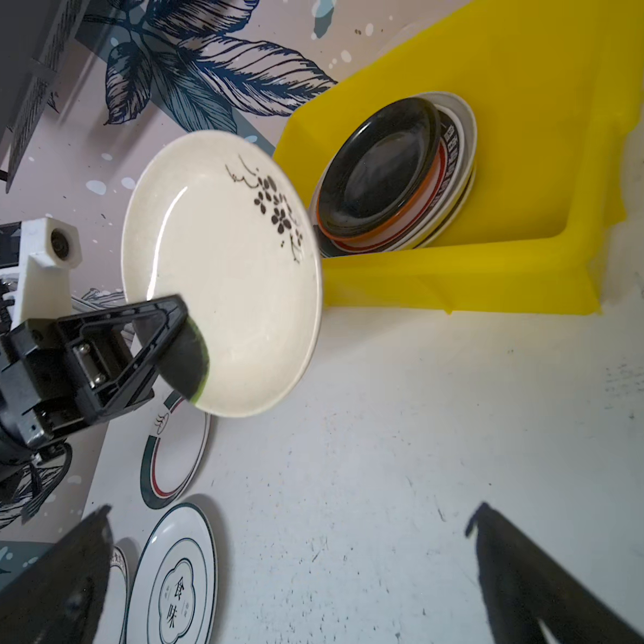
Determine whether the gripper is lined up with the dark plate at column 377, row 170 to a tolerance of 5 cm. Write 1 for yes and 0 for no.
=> 0
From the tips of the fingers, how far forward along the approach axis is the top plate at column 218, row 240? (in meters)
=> Looks like 0.15 m.
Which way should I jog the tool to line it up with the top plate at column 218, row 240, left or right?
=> Left, I think.
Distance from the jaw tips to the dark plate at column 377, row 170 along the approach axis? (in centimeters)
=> Estimated 36 cm.
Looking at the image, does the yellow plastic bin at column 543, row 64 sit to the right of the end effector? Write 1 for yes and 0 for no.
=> 1
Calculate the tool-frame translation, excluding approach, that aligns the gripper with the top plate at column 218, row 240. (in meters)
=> Move 0.04 m left and 0.03 m up.
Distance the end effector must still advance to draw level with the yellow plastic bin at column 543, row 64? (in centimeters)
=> Around 32 cm forward.
